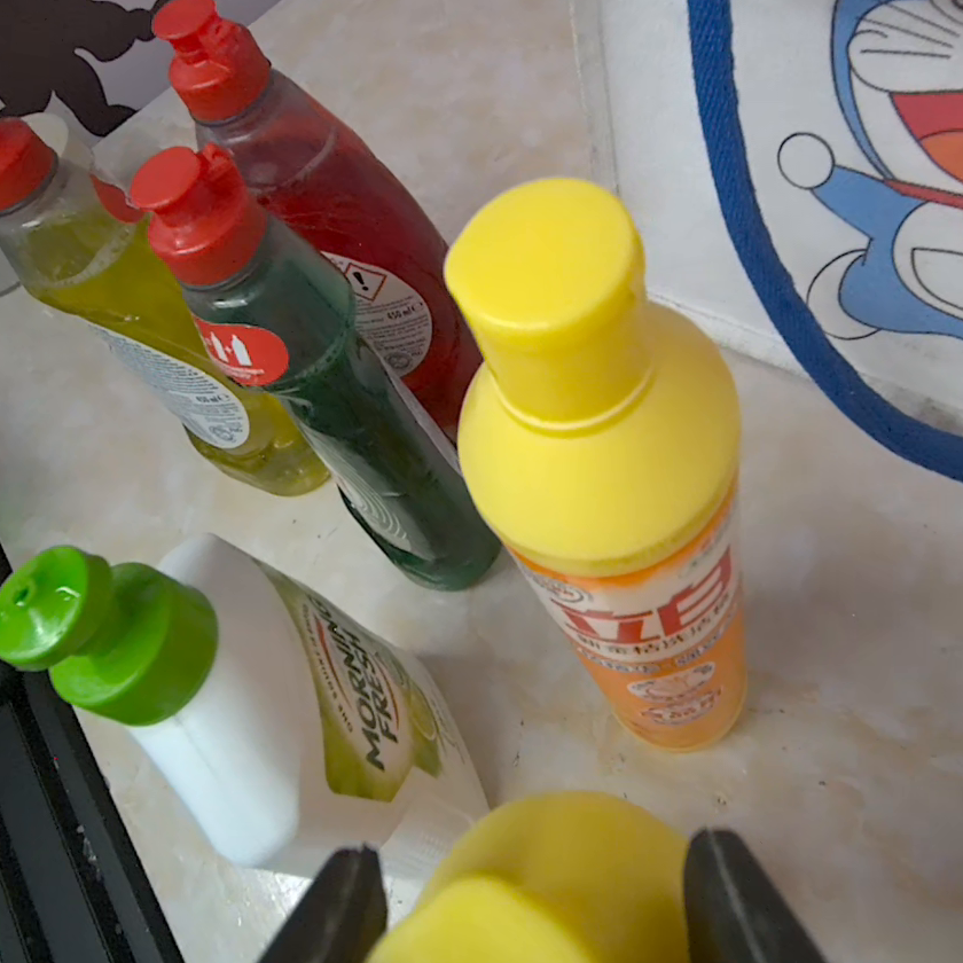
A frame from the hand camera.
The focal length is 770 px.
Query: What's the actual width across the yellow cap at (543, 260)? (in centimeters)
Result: Side to side, the width of the yellow cap at (543, 260) is about 2.5 cm.
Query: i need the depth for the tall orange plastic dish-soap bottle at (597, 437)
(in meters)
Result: The tall orange plastic dish-soap bottle at (597, 437) sits 0.126 m from the camera.
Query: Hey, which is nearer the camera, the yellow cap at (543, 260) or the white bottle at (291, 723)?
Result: Weighing the yellow cap at (543, 260) against the white bottle at (291, 723) for camera distance, the nearer is the yellow cap.
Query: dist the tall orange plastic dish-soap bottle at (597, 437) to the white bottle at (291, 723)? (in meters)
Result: Taking depth into account, the tall orange plastic dish-soap bottle at (597, 437) and the white bottle at (291, 723) are 0.114 m apart.
